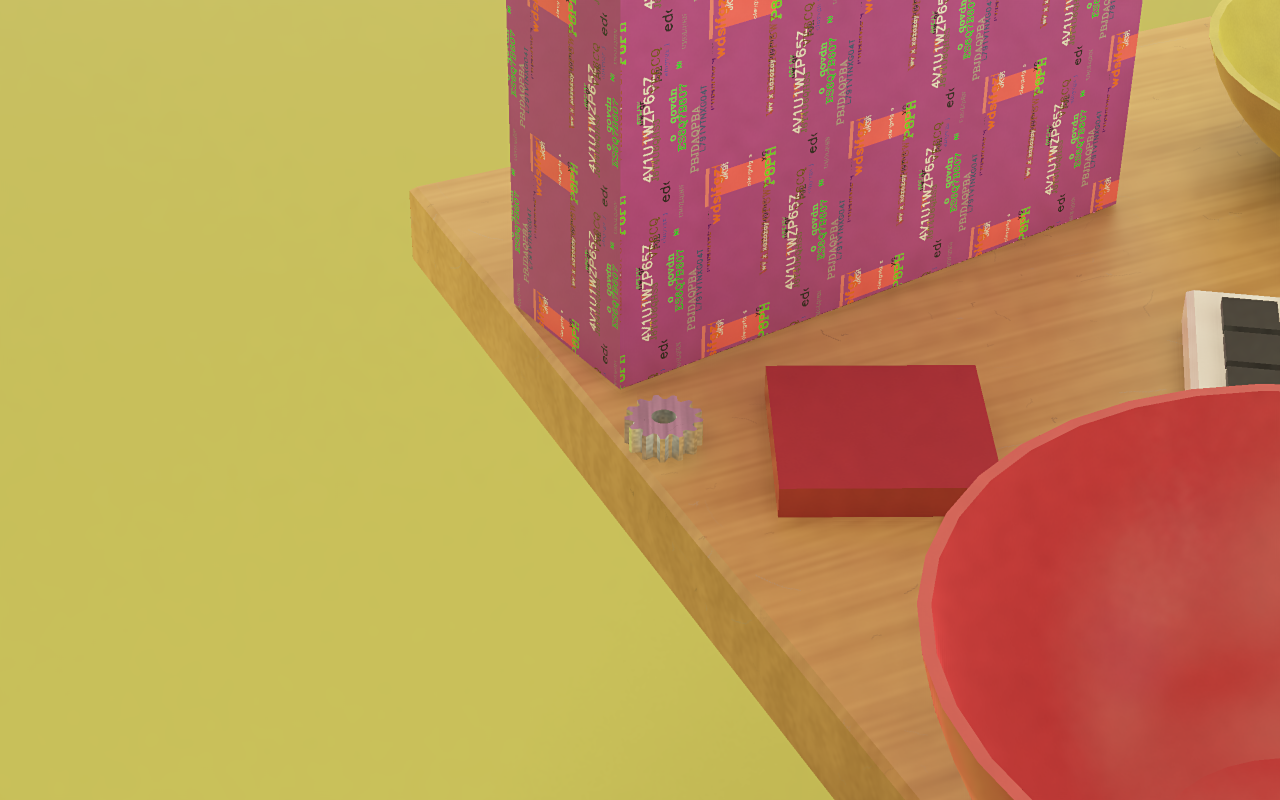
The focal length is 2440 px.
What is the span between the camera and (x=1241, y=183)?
2.655ft

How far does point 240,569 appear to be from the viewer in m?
1.812

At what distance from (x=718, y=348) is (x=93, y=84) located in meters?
1.879

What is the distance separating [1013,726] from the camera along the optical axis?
21.32 inches

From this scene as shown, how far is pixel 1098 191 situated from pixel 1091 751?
277 millimetres

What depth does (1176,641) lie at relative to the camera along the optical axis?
57.8 centimetres

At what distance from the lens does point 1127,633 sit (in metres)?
0.574

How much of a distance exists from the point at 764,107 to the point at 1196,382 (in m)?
0.144

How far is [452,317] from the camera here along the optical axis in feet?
6.922

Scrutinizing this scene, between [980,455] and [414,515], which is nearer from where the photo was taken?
[980,455]

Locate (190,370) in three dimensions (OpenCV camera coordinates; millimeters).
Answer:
(-376, -25, 2037)

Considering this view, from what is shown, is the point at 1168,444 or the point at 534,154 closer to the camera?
the point at 1168,444

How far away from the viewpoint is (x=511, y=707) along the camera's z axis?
1684mm

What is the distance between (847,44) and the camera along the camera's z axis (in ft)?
2.265

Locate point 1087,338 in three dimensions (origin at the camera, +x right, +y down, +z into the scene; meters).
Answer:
(0.134, -0.018, 0.728)

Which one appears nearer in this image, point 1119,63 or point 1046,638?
point 1046,638

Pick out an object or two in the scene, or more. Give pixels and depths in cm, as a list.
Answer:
- gear (663, 428): 67.3 cm

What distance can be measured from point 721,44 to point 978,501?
179mm
